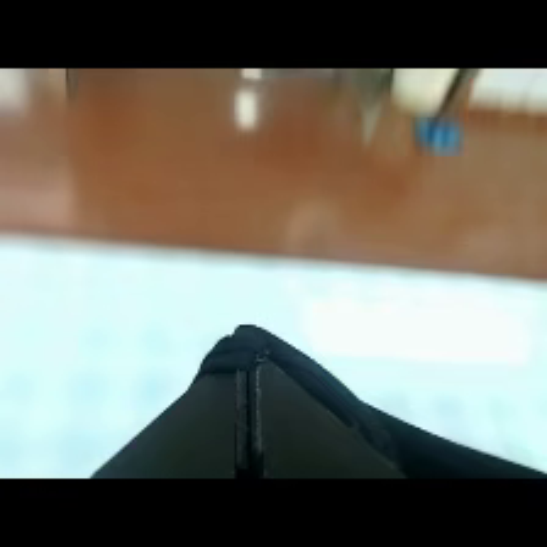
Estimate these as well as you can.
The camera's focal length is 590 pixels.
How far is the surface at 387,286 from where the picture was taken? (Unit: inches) ~35.1 inches
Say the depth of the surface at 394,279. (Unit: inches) ~35.6 inches
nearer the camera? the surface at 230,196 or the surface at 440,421 The surface at 440,421
